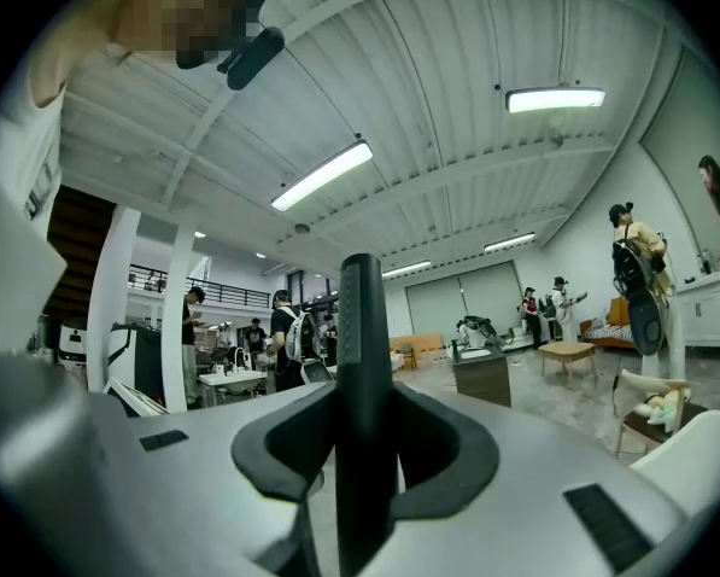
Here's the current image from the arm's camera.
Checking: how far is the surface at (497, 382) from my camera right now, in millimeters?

That's 1209 mm.

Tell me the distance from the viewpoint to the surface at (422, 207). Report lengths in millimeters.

Looks like 2635 mm.

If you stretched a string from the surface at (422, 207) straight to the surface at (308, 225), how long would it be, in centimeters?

Just about 175.6 cm.

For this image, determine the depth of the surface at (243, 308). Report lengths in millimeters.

That's 6510 mm.

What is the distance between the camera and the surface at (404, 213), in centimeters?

275.1 cm from the camera.

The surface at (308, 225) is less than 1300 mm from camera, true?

No

